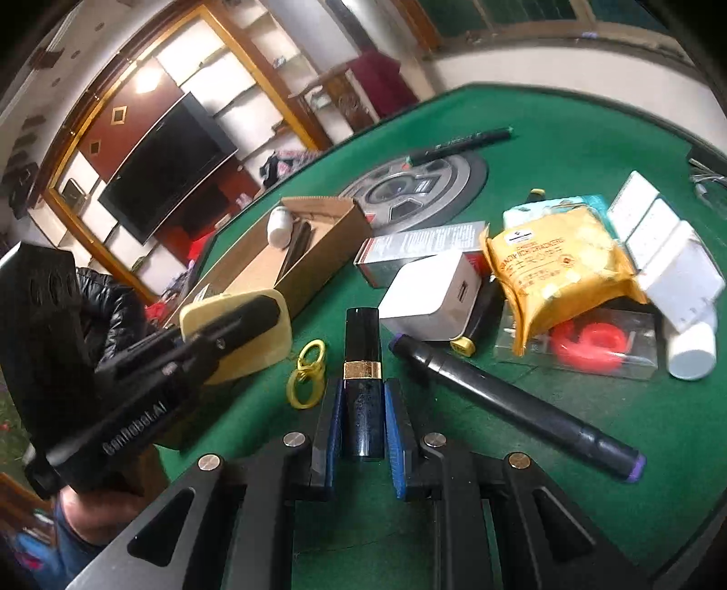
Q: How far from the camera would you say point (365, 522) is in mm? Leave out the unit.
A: 96
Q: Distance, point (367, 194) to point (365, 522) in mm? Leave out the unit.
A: 306
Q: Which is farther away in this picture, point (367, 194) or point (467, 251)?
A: point (367, 194)
